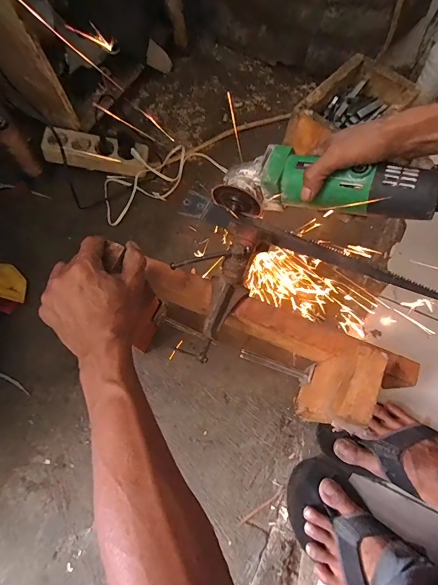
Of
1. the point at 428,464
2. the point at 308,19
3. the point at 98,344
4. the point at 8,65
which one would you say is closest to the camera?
the point at 98,344

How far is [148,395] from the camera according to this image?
0.59m

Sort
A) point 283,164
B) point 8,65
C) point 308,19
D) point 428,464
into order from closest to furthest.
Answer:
point 283,164 < point 428,464 < point 8,65 < point 308,19

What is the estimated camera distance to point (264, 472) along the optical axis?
54.5 cm

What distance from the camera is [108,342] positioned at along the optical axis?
0.32 meters

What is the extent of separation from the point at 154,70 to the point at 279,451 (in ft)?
2.82

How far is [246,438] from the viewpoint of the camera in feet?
1.85

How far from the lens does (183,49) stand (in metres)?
0.82

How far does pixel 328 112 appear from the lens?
0.63m

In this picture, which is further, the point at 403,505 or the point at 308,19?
the point at 308,19

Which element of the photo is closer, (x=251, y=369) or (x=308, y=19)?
(x=251, y=369)

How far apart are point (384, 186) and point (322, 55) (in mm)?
594

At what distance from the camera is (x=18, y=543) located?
0.51m

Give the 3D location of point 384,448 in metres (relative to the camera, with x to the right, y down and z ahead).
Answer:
(0.243, 0.228, 0.504)

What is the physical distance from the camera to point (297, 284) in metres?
0.64

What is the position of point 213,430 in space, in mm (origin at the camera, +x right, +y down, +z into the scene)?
(-8, 228, 569)

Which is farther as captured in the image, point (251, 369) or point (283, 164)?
point (251, 369)

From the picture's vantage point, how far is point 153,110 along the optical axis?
790 millimetres

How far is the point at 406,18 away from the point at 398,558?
96.3 centimetres

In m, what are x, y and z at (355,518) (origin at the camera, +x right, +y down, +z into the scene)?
(0.187, 0.309, 0.471)

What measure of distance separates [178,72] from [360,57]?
43.5 centimetres

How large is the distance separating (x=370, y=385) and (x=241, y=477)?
30.1 cm

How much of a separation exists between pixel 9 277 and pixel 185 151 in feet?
1.42
